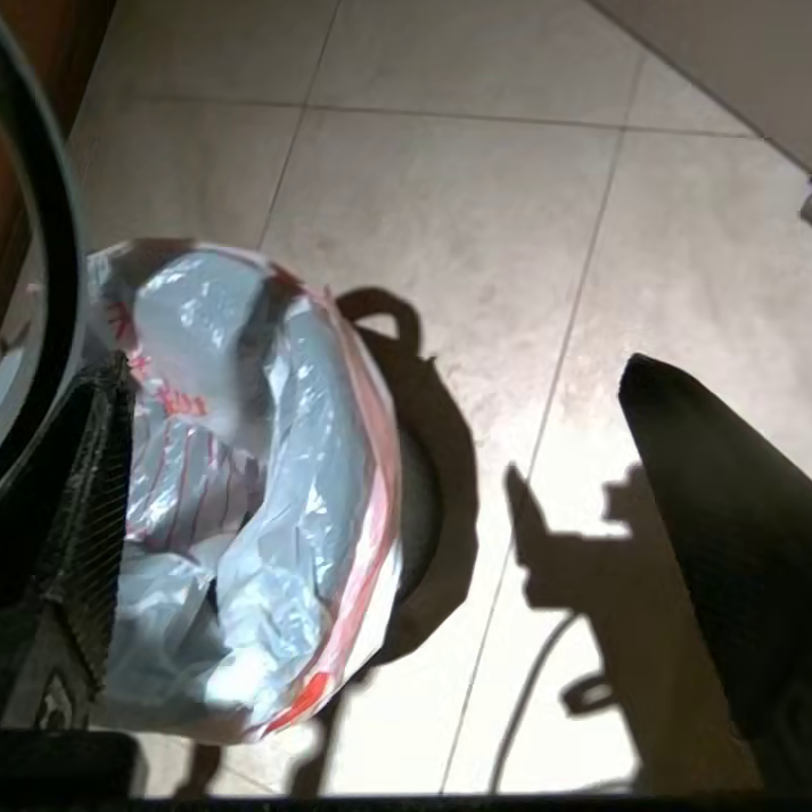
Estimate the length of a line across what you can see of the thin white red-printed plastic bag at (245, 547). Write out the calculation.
Real size: about 25.2 cm
Edge pixels: (241, 250), (248, 739)
Size in the image = sqrt((248 - 241)^2 + (739 - 250)^2) = 489 px
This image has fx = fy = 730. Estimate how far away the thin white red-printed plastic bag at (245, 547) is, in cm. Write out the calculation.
Depth = focal length * real size / size in the image = 730 * 25.2 / 489 = 37.6 cm
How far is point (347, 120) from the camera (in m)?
0.723
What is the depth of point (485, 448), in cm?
59.9
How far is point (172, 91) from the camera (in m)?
0.835
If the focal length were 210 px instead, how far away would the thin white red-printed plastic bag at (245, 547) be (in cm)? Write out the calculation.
Depth = focal length * real size / size in the image = 210 * 25.2 / 489 = 10.8 cm
